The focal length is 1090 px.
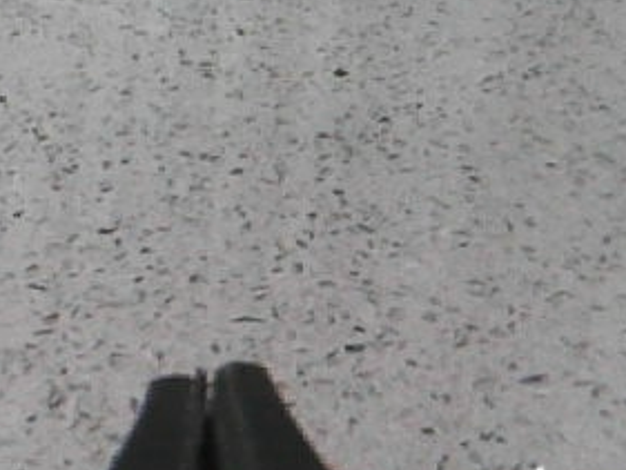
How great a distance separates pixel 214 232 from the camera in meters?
0.196

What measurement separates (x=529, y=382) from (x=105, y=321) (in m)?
0.068

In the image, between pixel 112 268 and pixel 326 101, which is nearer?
pixel 112 268

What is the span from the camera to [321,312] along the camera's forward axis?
18.4 cm

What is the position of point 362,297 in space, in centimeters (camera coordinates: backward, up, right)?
(-18.8, -1.1, 0.8)

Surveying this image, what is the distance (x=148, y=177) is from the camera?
0.206 metres

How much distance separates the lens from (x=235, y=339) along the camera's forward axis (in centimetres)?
17.8

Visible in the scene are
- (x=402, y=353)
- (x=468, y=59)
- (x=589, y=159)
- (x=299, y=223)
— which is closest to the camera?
(x=402, y=353)

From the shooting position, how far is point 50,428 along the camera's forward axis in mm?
161

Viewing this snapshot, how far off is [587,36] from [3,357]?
15.9 centimetres

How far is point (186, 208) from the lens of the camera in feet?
0.659

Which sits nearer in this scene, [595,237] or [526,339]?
[526,339]

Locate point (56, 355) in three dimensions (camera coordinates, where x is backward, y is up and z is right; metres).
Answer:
(-0.171, -0.019, -0.040)

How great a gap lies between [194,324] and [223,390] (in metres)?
0.071

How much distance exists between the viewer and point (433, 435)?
6.60 inches

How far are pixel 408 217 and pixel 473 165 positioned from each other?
0.072 ft

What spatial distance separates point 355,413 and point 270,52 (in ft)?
0.336

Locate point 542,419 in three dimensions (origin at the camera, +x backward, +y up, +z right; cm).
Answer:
(-17.2, -2.8, 3.4)

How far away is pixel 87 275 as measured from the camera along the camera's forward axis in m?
0.185

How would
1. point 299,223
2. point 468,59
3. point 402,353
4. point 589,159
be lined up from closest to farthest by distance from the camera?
point 402,353, point 299,223, point 589,159, point 468,59

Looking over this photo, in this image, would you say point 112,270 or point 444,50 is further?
point 444,50

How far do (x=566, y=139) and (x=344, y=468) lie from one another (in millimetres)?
98

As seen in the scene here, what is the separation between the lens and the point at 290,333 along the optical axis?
0.591ft
